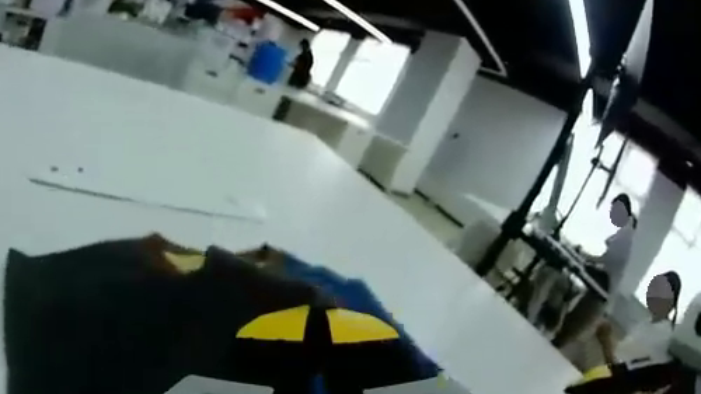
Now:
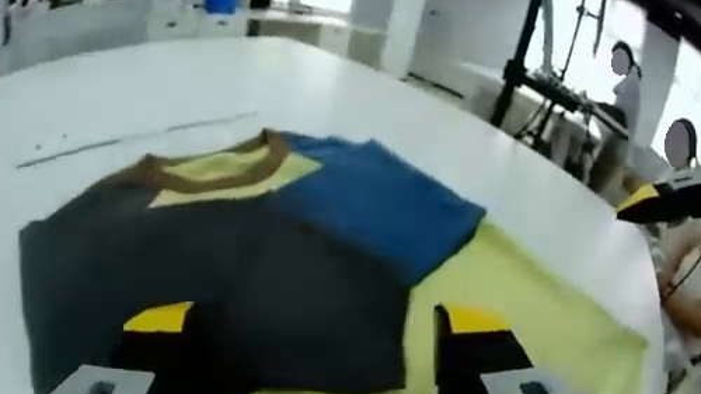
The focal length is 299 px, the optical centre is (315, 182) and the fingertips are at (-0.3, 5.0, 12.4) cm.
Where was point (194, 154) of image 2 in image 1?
[194, 249]
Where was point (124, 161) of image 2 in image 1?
[128, 229]
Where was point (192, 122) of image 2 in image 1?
[200, 210]
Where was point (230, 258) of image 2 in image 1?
[204, 372]
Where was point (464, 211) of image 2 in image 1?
[422, 368]
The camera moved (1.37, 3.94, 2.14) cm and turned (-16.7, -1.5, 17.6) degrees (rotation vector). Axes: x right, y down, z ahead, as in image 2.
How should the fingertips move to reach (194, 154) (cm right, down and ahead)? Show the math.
In image 1: (194, 249)
Lens distortion: too large to triangulate
Depth ~ 24.7 cm
Right of the camera ~ -10.7 cm
Down from the camera ~ -2.5 cm
Offset = (right, down, depth) - fingertips = (-10.7, -2.5, 24.7) - (-0.3, 5.0, 12.4) = (-10.4, -7.5, 12.3) cm
Between the fingers? no
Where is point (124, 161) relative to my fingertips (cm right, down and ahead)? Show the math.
In image 1: (128, 229)
Lens distortion: too large to triangulate
Depth ~ 22.1 cm
Right of the camera ~ -16.7 cm
Down from the camera ~ -1.8 cm
Offset = (right, down, depth) - fingertips = (-16.7, -1.8, 22.1) - (-0.3, 5.0, 12.4) = (-16.4, -6.8, 9.7) cm
Between the fingers? no
